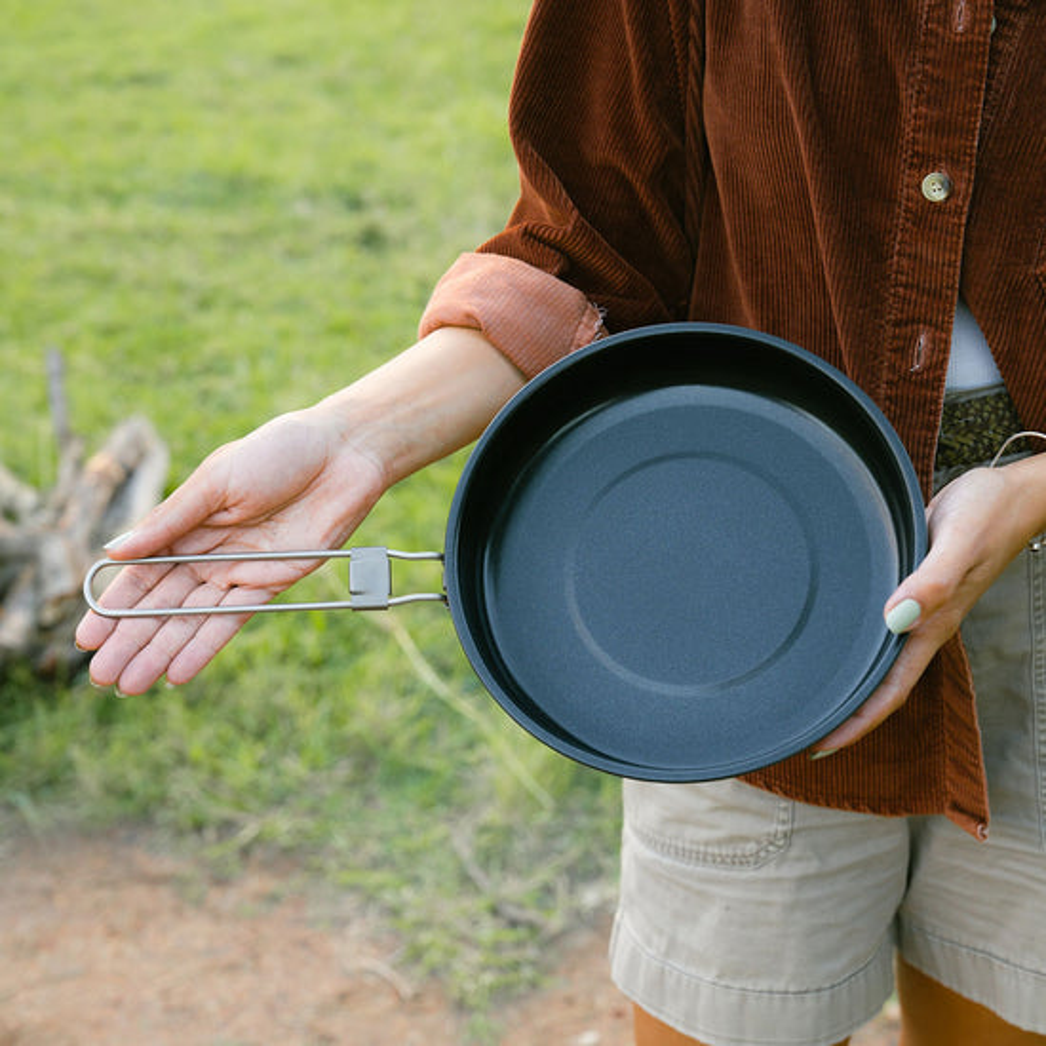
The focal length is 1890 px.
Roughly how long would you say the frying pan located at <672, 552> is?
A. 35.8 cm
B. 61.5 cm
A. 35.8 cm
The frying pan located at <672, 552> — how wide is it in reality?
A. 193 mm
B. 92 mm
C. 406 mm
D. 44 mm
A. 193 mm
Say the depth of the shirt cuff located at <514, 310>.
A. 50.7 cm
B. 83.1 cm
B. 83.1 cm
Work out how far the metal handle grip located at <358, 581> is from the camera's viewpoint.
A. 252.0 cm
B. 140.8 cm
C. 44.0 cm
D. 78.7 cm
D. 78.7 cm
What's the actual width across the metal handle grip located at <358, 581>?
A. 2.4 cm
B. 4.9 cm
A. 2.4 cm
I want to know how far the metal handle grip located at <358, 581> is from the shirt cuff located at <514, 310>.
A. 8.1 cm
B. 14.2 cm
B. 14.2 cm
